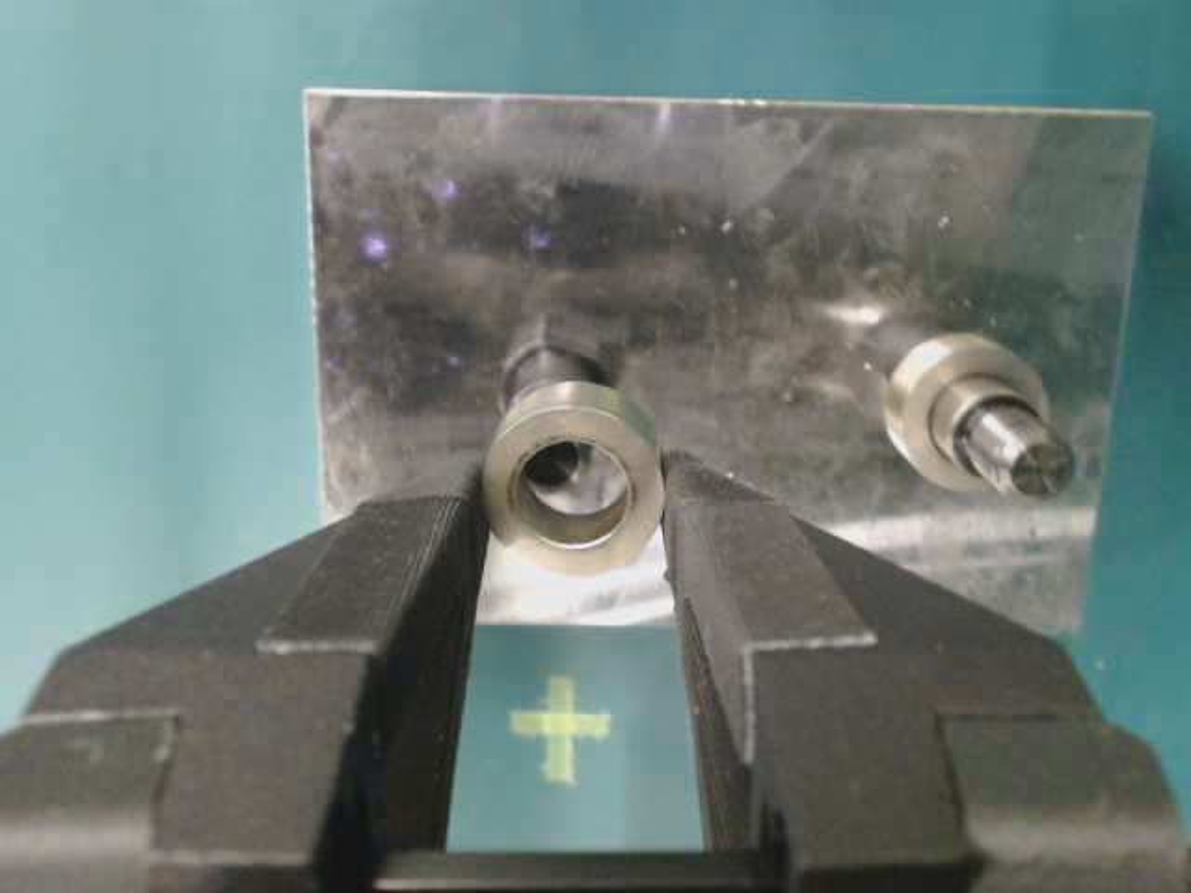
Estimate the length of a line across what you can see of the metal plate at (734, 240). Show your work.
Actual span ≈ 14.5 cm
Edge pixels: (319, 344), (1113, 372)
Apparent span = √((1113 - 319)² + (372 - 344)²) = 794 px
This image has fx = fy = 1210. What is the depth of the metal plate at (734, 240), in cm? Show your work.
Depth = focal length × actual span / apparent span = 1210 × 14.5 / 794 = 22.1 cm
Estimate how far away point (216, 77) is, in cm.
22.8
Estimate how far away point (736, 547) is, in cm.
11.5
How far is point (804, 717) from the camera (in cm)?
8.4
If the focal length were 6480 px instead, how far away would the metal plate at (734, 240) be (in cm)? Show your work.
Depth = focal length × actual span / apparent span = 6480 × 14.5 / 794 = 118.3 cm
